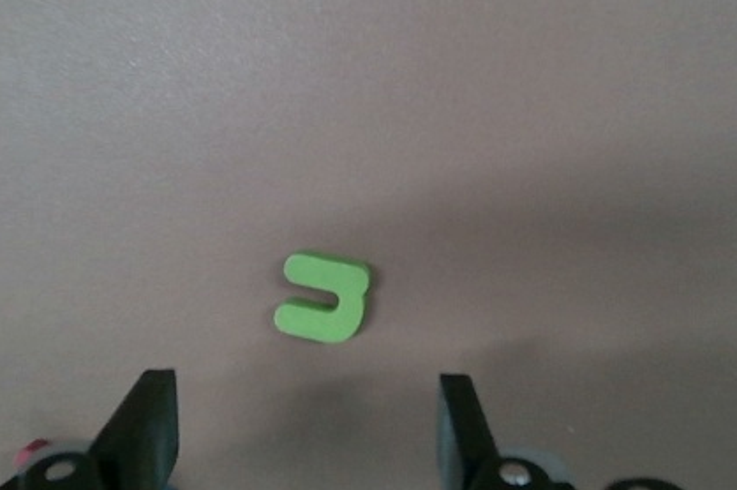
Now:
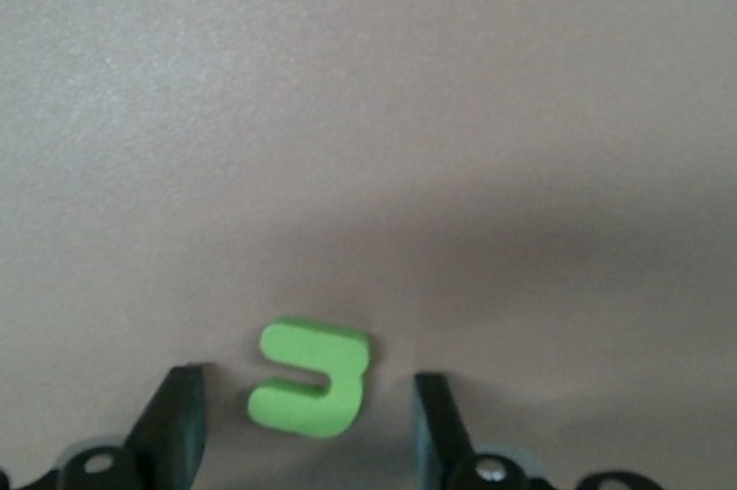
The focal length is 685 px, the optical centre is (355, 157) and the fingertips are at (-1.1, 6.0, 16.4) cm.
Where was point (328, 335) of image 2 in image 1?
[337, 264]
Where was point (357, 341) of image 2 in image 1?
[360, 268]
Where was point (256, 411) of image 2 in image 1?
[280, 322]
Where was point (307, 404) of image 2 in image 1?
[320, 317]
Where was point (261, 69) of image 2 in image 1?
[284, 54]
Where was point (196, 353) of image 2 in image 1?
[230, 280]
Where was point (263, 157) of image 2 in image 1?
[286, 124]
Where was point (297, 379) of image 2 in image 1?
[312, 298]
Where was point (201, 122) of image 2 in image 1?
[236, 96]
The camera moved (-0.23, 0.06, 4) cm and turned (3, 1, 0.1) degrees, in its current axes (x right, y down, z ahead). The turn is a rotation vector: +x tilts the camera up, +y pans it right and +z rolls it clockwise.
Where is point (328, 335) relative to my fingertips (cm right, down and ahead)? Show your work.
Match in image 1: (337, 264)
Lens distortion: small
Corrected for the turn = (337, 264) rotated by (-3, -1, -0.1) degrees = (325, 301)
Parallax in y = 301 - 335 = -34 px
Pixels from centre = 301 - 157 = 144 px
Depth = (focal length * move down - pixels from centre * move ahead) / parallax = (685 * 0.06 - 144 * 4) / (-34) = (41.1 - 576) / (-34) = -534.9 / (-34) = 15.7 cm
Right of the camera = (x - centre x) * depth / focal length = (328 - 355) * 15.7 / 685 = -0.6 cm
Down from the camera = (y - centre y) * depth / focal length = (335 - 157) * 15.7 / 685 = 4.1 cm
Offset = (right, down, depth) - fingertips = (-0.6, 4.1, 15.7) - (-1.1, 6.0, 16.4) = (0.5, -1.9, -0.7) cm
Between the fingers? no
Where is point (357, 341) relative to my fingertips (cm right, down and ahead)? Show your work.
Match in image 1: (360, 268)
Lens distortion: small
Corrected for the turn = (360, 268) rotated by (-3, -1, -0.1) degrees = (348, 305)
Parallax in y = 305 - 341 = -36 px
Pixels from centre = 305 - 157 = 148 px
Depth = (focal length * move down - pixels from centre * move ahead) / parallax = (685 * 0.06 - 148 * 4) / (-36) = (41.1 - 592) / (-36) = -550.9 / (-36) = 15.3 cm
Right of the camera = (x - centre x) * depth / focal length = (357 - 355) * 15.3 / 685 = 0.0 cm
Down from the camera = (y - centre y) * depth / focal length = (341 - 157) * 15.3 / 685 = 4.1 cm
Offset = (right, down, depth) - fingertips = (0.0, 4.1, 15.3) - (-1.1, 6.0, 16.4) = (1.1, -1.9, -1.1) cm
Between the fingers? no
